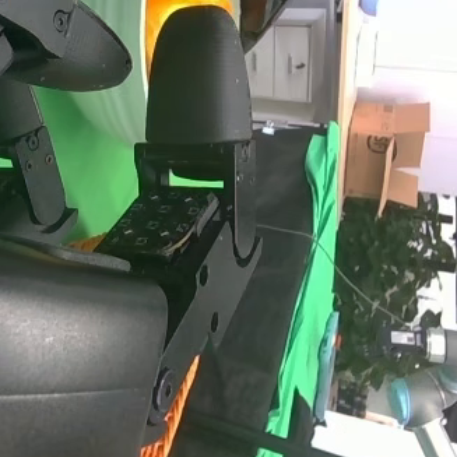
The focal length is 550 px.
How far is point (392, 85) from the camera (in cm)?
231.5
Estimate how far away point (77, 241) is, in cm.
44.9
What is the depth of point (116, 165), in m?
0.505
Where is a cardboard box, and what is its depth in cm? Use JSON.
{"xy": [386, 136], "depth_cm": 222.1}
